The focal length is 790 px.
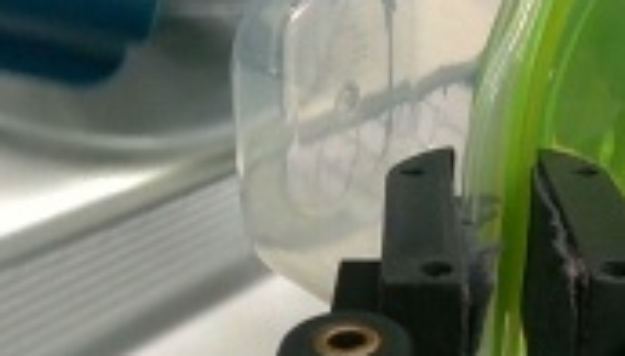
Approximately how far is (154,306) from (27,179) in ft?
0.72

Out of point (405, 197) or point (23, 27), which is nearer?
point (405, 197)

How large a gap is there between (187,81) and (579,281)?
14.3 centimetres

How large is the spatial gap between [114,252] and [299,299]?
103mm

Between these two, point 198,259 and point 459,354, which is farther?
point 198,259

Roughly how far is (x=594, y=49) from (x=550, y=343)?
8.8cm

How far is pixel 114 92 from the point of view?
0.655 ft

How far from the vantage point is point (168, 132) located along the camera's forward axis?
0.699 ft

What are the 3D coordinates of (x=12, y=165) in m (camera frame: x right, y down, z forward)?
(-0.075, -0.003, 0.210)

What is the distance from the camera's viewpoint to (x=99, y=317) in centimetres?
40.6

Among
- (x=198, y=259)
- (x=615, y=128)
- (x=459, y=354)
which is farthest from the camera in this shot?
(x=198, y=259)

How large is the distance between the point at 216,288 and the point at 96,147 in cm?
23.2

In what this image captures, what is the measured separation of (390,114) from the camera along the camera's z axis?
0.468ft

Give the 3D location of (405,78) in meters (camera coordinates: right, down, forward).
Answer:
(0.017, -0.018, 0.140)

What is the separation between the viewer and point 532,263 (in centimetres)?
9.7

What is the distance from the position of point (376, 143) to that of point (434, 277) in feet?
0.23

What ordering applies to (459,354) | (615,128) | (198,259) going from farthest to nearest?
(198,259)
(615,128)
(459,354)

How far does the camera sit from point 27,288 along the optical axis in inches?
16.23

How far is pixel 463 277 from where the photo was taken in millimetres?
77

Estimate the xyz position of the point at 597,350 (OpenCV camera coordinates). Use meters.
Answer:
(0.028, 0.017, 0.074)

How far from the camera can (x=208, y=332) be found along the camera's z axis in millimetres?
411

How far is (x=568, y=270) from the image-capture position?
7.9 centimetres
